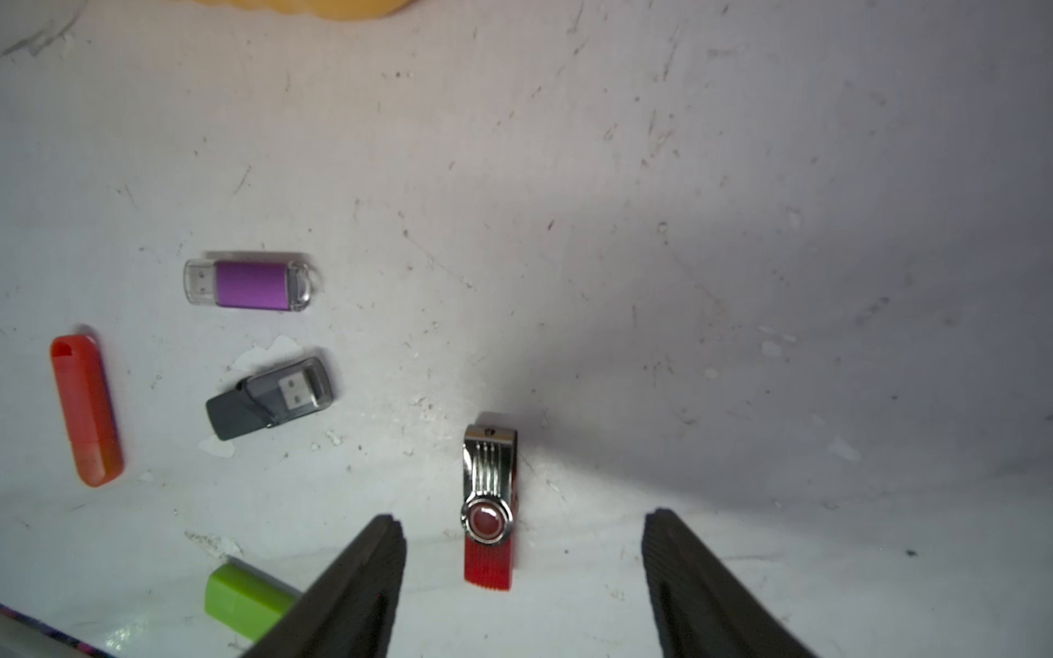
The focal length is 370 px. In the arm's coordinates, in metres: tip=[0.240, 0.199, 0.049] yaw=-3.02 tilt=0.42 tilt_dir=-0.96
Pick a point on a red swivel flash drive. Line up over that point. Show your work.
Red swivel flash drive: pixel (490, 500)
Going straight down, the gripper lands at: (544, 464)
Error right in the image ~ -0.018 m
Error up in the image ~ -0.011 m
Image right, in the arm's axes = (cos(yaw), sin(yaw)) = (cos(-3.02), sin(-3.02)) = (-0.993, -0.121)
Image up, in the arm's axes = (-sin(yaw), cos(yaw)) = (0.121, -0.993)
Move = error right * image right + error up * image up = -0.018 * (-0.993, -0.121) + (-0.011) * (0.121, -0.993) = (0.017, 0.013) m
Goal = tip + move = (0.240, 0.199) + (0.017, 0.013) = (0.257, 0.212) m
Distance to move = sqrt(0.017**2 + 0.013**2) = 0.021 m
Lined up before the move (within 0.02 m)? 0.021 >= 0.02, so no
